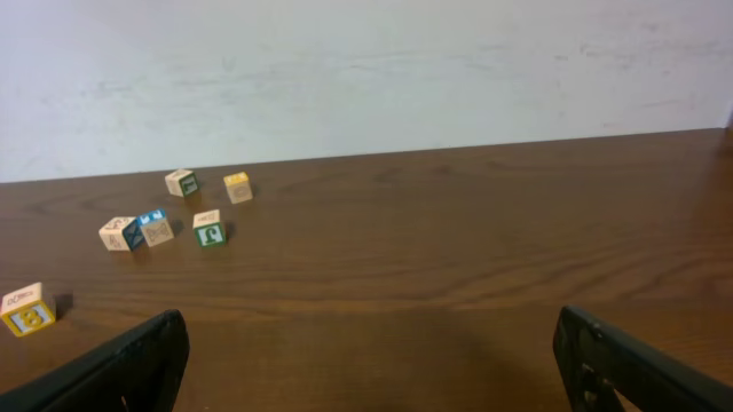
The straight-line distance between the gripper tips and the block at (29, 307) is 14.9 in.
